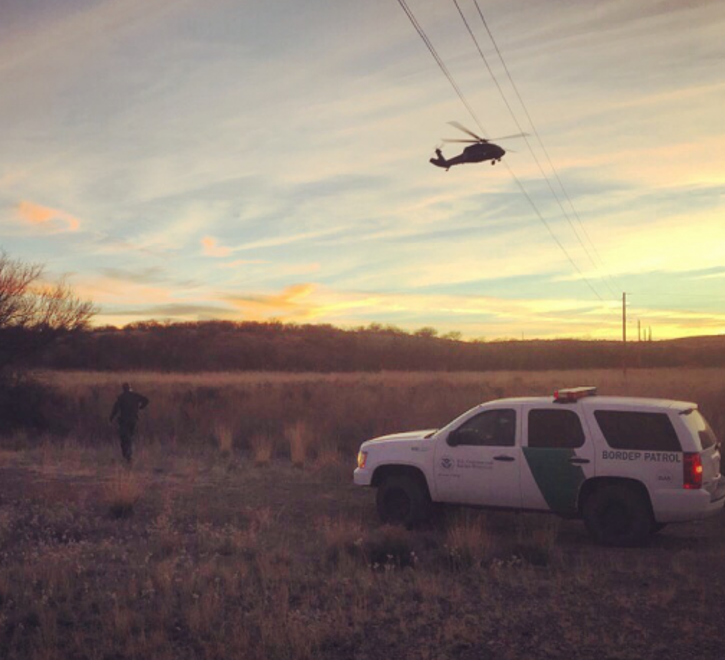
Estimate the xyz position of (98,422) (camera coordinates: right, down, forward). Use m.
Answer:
(-8.76, 3.06, 25.82)

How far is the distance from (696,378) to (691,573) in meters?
33.2

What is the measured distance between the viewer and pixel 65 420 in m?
26.5

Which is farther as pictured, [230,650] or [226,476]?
[226,476]

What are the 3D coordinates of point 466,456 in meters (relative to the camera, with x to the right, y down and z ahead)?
(1.41, 1.71, 10.62)

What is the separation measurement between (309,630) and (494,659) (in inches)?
59.6

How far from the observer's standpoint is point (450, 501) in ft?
35.4

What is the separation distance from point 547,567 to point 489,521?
2754 mm

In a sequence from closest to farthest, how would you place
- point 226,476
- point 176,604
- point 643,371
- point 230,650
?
point 230,650 → point 176,604 → point 226,476 → point 643,371

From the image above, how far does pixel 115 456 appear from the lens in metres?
19.3

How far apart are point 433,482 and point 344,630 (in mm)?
4369

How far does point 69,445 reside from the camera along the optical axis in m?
21.7

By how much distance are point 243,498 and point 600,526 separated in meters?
6.62

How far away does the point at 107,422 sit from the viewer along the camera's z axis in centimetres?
2581

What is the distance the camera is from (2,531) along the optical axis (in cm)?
1042

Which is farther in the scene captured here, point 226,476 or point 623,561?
point 226,476

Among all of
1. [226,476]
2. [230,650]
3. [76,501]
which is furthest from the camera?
[226,476]

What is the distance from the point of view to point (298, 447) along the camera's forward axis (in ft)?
63.2

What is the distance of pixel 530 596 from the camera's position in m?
7.78

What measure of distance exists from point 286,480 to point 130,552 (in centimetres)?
658

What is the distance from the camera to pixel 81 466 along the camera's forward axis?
17830 millimetres

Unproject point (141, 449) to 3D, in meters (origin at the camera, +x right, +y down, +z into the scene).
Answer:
(-5.82, 3.15, 20.56)

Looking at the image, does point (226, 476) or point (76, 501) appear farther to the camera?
point (226, 476)
